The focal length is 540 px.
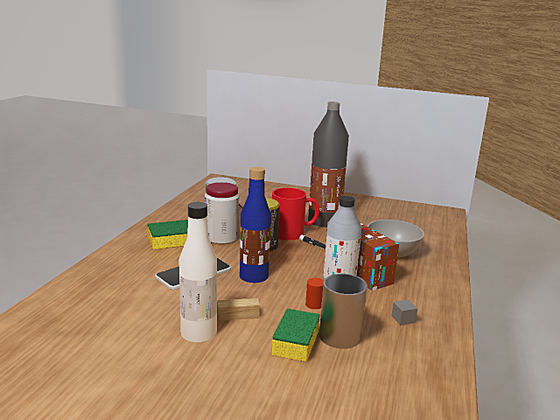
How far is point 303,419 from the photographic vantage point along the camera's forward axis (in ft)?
2.45

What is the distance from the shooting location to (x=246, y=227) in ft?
3.49

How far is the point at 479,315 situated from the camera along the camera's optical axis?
2.38m

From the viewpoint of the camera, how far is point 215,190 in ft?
4.02

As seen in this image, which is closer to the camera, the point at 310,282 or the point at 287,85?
the point at 310,282

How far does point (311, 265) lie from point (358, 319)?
0.998ft

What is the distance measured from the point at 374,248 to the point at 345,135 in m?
0.36

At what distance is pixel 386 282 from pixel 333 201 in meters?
0.32

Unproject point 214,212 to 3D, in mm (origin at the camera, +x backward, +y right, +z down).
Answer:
(-1232, -146, 5)

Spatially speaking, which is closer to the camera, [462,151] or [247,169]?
[462,151]

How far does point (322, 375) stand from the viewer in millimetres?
836

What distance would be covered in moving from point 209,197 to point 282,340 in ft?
1.53

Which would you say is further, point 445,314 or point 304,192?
point 304,192

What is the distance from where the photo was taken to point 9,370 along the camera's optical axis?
82.9 cm

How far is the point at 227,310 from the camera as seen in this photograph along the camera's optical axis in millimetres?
964

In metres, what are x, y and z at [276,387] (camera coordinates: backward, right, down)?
(-0.809, -0.006, 0.263)

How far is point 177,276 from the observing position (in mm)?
1100
